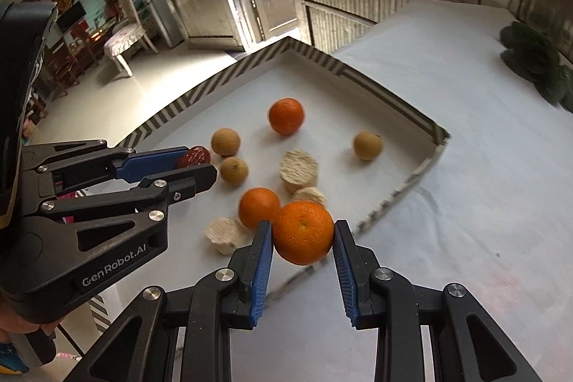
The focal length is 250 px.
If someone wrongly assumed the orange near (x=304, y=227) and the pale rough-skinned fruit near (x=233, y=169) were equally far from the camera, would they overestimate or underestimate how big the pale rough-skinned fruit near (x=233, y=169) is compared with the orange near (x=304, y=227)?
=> Underestimate
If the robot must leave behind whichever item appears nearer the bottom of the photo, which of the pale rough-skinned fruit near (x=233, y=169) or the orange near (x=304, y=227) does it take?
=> The pale rough-skinned fruit
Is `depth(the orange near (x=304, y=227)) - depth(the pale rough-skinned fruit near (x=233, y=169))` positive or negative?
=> Negative
